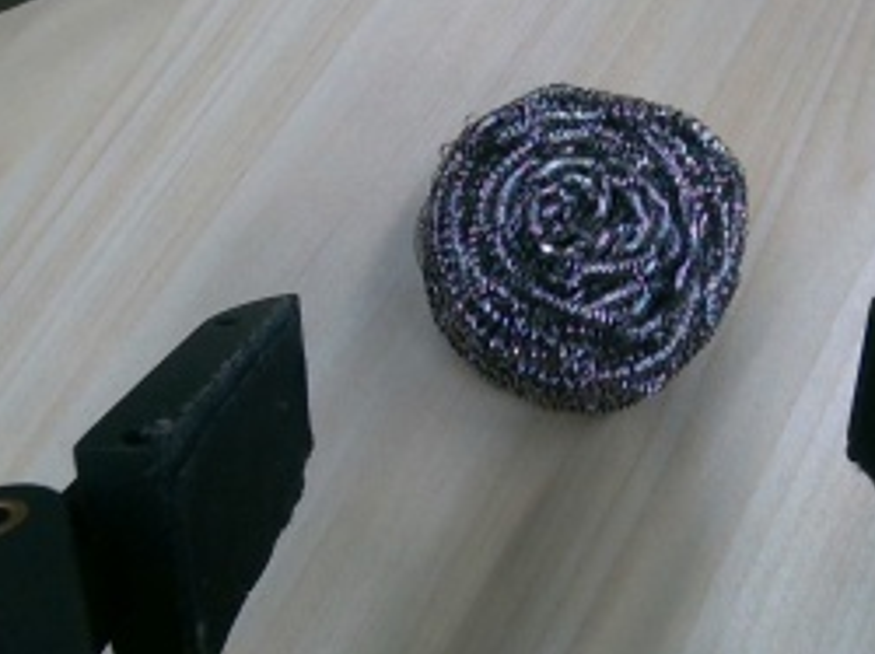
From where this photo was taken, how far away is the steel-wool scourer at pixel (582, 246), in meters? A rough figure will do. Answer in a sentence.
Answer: The steel-wool scourer at pixel (582, 246) is at a depth of 0.12 m.
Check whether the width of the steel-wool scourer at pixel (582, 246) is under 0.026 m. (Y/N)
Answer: N
